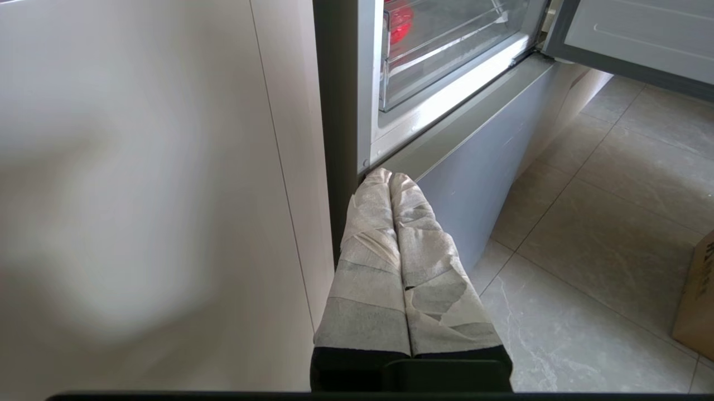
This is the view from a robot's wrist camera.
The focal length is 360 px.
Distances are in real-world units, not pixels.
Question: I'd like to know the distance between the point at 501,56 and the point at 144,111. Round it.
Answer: approx 64 centimetres

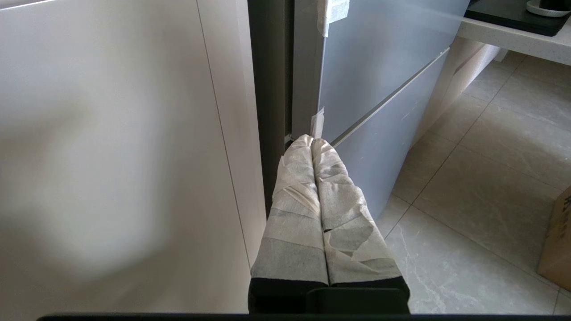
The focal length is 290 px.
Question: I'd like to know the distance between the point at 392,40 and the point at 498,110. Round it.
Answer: approx 185 centimetres

